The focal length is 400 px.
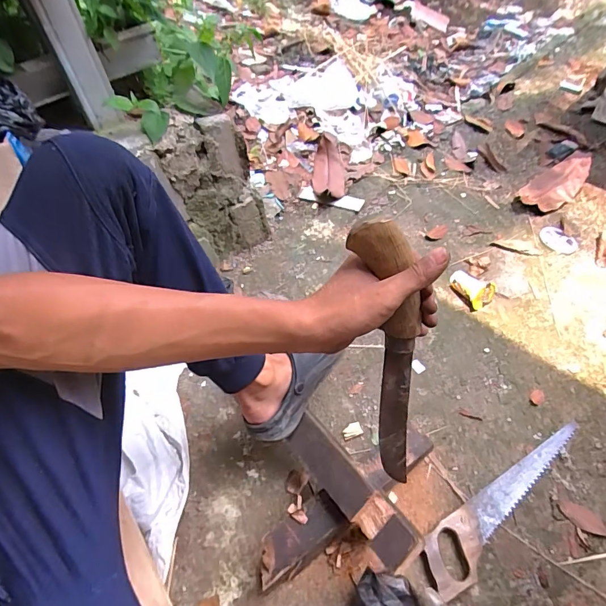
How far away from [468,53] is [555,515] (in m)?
2.131

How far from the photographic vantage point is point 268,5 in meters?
2.230

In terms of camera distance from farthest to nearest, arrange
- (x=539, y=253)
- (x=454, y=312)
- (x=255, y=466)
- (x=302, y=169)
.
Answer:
(x=302, y=169) > (x=539, y=253) > (x=454, y=312) > (x=255, y=466)

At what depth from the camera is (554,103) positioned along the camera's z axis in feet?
5.209

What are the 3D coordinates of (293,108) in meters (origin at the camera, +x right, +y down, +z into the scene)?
(-0.038, -0.753, 1.556)

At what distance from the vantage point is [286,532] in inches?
25.06

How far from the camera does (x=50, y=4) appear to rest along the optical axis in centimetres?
71.6

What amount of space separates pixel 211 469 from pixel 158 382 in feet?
0.724

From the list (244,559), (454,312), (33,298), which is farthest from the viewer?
(454,312)

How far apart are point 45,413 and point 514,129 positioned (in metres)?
1.690

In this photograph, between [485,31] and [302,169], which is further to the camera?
[485,31]

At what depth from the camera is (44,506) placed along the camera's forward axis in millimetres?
342

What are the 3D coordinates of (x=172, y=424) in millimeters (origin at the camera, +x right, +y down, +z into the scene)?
(-267, 248, 826)

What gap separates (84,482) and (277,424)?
353 millimetres

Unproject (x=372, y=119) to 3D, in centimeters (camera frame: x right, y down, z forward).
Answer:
(26.6, -70.2, 154.1)

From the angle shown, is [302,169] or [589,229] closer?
[589,229]

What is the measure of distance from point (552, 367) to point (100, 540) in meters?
0.901

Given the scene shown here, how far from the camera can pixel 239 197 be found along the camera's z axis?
3.565ft

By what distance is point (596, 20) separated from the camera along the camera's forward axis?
82.42 inches

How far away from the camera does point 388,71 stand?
1.744m

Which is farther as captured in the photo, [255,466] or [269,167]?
[269,167]

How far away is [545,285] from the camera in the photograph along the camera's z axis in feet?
3.365

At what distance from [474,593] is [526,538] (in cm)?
13.0
